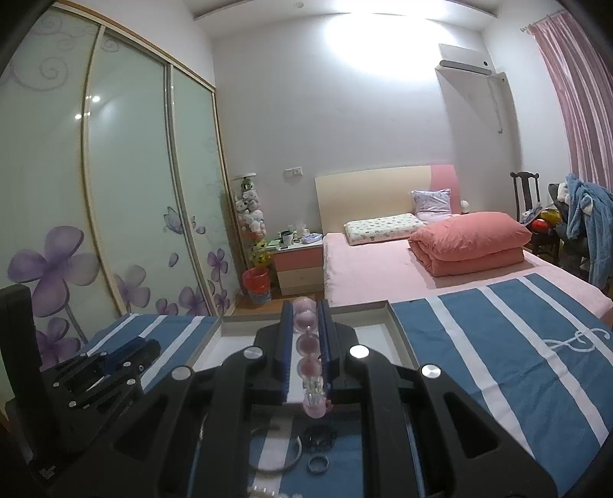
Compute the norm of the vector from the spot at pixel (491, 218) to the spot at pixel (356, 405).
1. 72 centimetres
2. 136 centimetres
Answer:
2.
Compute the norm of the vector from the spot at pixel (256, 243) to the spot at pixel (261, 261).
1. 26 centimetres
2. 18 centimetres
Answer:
2.
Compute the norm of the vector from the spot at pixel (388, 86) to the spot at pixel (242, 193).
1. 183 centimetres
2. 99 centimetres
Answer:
1.
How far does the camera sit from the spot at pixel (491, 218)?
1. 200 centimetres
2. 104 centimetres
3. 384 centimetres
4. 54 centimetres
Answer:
2.
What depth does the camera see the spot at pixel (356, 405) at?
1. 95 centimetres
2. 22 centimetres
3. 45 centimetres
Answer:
2.
